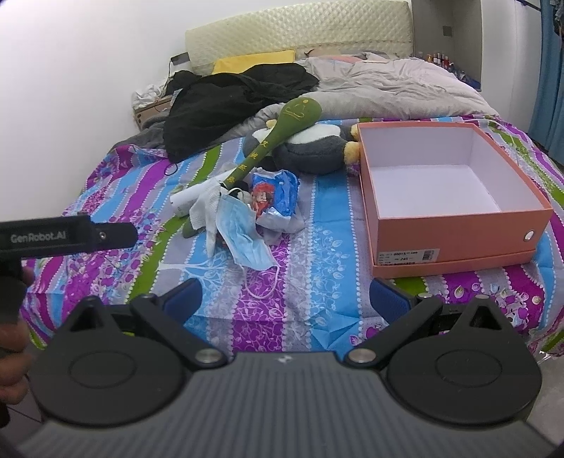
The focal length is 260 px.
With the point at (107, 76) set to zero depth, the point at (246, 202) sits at -848 mm.
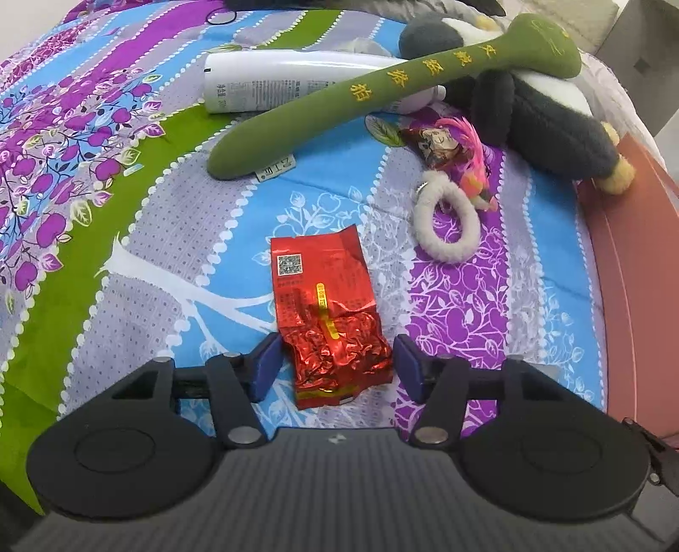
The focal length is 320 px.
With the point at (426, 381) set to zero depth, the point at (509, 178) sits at 196 mm.
